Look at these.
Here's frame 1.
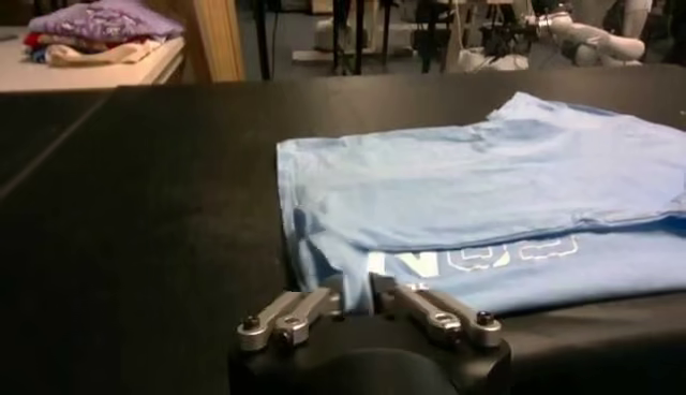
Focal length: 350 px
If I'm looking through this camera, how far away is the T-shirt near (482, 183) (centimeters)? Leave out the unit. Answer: 38.1
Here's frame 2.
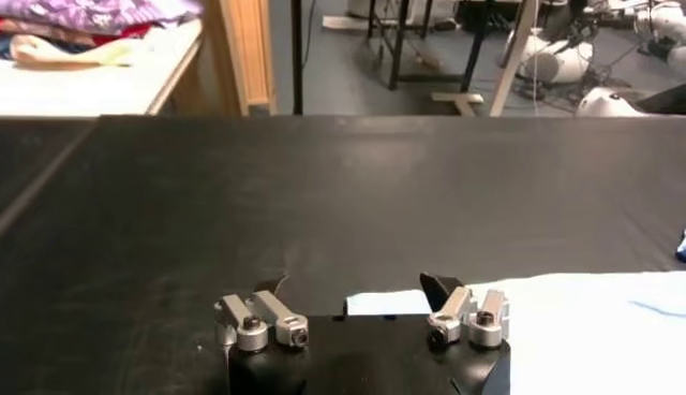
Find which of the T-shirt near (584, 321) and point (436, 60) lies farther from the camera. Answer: point (436, 60)
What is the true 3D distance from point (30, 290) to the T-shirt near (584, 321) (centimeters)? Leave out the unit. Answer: 41.1
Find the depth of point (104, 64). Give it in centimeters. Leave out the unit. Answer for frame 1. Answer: 73.4
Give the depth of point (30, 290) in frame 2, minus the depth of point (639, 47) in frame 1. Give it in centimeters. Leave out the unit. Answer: -128.1
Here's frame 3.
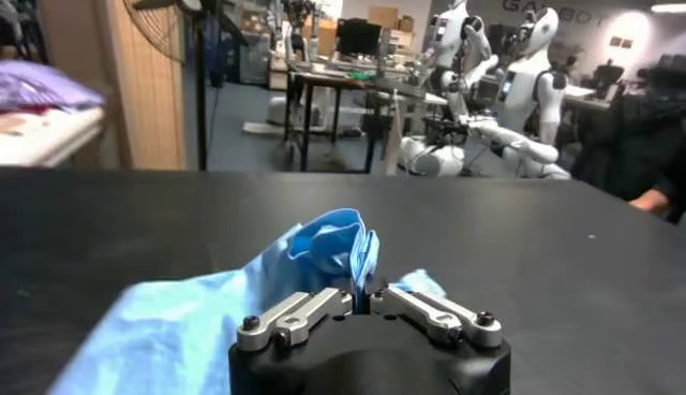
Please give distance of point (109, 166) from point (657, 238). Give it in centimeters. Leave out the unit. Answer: 133.2
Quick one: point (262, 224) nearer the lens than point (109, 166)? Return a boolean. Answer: true
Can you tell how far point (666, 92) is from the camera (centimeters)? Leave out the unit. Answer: 192.0
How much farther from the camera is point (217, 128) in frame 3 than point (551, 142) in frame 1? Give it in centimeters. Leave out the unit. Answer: 313.5
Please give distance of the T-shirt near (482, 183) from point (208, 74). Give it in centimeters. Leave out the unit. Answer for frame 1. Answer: 95.1
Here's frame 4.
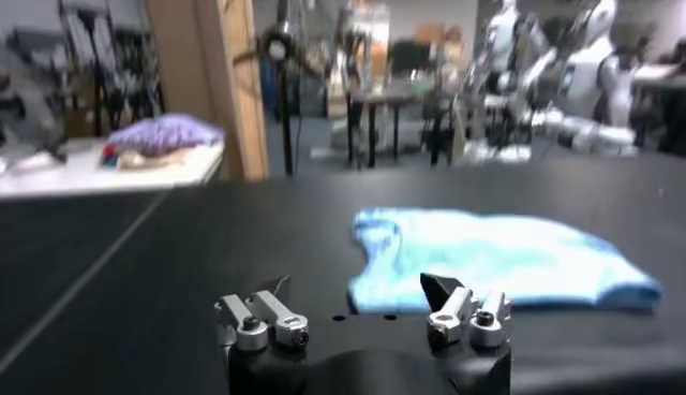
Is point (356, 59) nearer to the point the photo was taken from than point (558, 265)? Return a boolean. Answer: false
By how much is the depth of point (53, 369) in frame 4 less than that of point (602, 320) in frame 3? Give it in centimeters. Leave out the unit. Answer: 8.2
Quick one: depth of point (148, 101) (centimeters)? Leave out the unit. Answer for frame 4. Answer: 341.8
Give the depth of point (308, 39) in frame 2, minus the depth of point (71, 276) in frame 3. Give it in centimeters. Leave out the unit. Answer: 254.9
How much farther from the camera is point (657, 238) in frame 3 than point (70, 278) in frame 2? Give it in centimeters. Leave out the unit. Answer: 35.0
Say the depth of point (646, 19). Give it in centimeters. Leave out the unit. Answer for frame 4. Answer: 605.7
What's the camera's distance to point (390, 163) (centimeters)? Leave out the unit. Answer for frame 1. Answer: 41.1
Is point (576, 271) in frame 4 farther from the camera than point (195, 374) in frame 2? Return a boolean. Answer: true
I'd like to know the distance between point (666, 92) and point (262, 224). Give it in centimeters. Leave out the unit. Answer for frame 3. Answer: 244.9
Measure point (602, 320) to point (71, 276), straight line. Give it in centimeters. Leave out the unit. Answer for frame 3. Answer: 57.0
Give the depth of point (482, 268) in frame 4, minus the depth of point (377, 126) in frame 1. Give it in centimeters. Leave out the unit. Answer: -10.8
